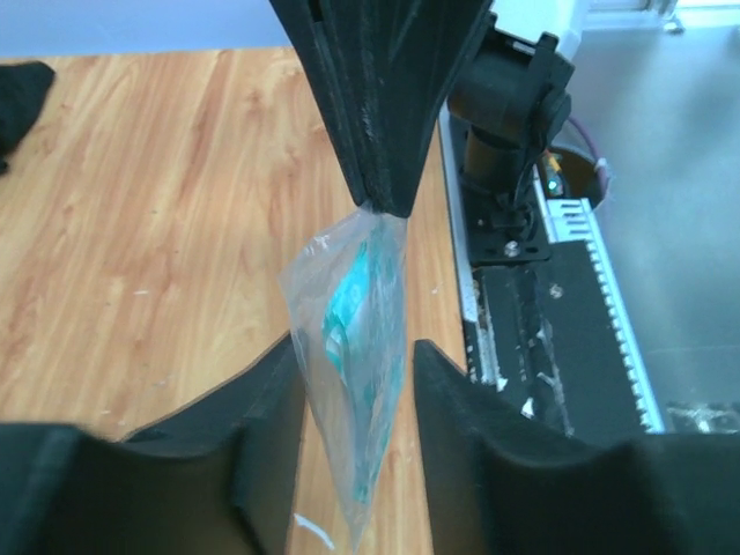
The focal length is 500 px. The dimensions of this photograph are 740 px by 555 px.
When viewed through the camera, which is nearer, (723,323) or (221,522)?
(221,522)

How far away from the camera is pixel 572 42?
0.348 m

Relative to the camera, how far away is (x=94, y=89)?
23.09 inches

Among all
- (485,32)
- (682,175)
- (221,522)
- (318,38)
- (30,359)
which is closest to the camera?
(221,522)

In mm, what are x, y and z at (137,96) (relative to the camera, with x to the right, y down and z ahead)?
(-273, -211, 577)

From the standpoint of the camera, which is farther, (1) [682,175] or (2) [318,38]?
(1) [682,175]

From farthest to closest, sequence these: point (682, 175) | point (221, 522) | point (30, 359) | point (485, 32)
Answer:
point (682, 175) > point (30, 359) > point (485, 32) > point (221, 522)

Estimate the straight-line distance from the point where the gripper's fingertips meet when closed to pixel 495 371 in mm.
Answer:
254

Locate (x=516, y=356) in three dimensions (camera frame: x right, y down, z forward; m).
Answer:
(0.111, 0.061, 0.382)

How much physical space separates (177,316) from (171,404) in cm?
7.6

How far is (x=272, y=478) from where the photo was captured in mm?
92

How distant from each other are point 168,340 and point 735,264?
1.570 feet

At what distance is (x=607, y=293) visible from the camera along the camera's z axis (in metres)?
0.411

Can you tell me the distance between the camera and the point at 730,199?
46.6 cm

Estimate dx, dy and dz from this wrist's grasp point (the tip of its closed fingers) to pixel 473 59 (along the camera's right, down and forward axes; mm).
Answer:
(78, -178, 214)

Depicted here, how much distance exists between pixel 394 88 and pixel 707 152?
52.0 centimetres

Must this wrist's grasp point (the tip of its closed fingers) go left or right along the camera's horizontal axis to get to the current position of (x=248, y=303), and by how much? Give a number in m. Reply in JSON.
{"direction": "left", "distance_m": 0.099}

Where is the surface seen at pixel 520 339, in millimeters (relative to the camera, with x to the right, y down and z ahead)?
(118, 49, 393)

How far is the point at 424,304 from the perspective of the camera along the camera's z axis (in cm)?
41.0

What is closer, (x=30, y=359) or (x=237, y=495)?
(x=237, y=495)

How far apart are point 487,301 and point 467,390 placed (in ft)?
1.050

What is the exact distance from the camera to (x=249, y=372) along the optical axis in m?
0.108

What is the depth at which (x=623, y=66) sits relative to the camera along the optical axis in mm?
585

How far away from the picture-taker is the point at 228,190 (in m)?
0.488

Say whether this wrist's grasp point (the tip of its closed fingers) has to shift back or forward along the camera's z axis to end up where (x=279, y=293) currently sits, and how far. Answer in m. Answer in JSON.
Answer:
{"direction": "forward", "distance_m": 0.272}

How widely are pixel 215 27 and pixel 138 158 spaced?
256mm

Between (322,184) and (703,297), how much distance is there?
34.6 centimetres
